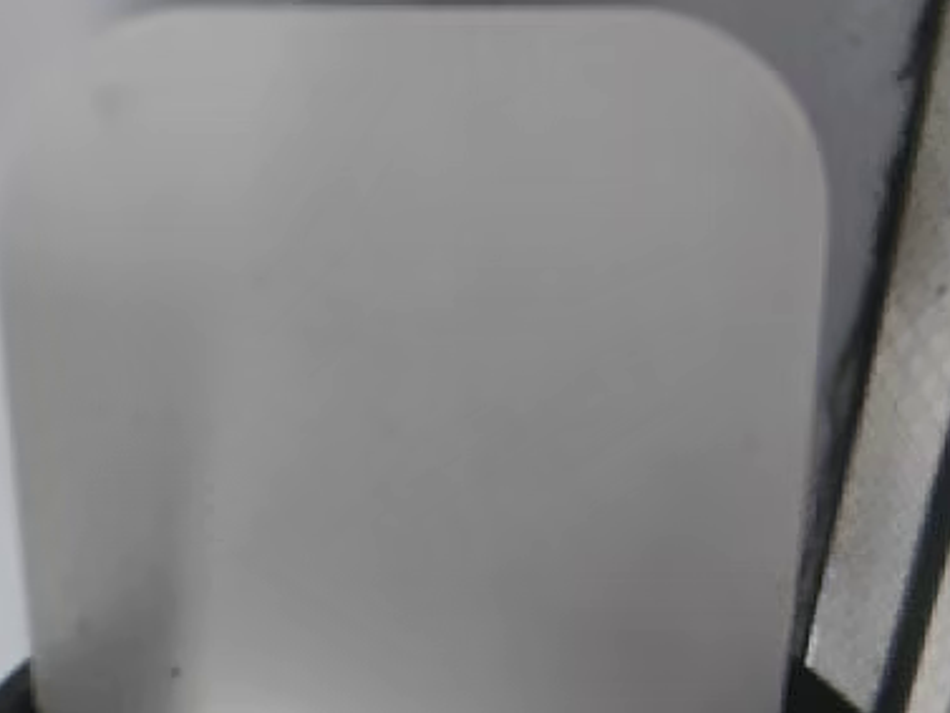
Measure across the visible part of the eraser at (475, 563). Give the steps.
True size ~ 6.1 cm
Edges: (28, 563), (797, 563)
Size in pixels = 797 - 28 = 769 px
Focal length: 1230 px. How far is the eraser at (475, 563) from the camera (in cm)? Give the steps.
Distance from the camera = focal length * true size / size in pixels = 1230 * 6.1 / 769 = 9.8 cm
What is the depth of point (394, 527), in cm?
9.7
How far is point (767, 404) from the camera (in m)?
0.095
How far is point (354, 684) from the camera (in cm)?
10.0
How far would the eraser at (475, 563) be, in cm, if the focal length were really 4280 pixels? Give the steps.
Distance from the camera = focal length * true size / size in pixels = 4280 * 6.1 / 769 = 34.0 cm
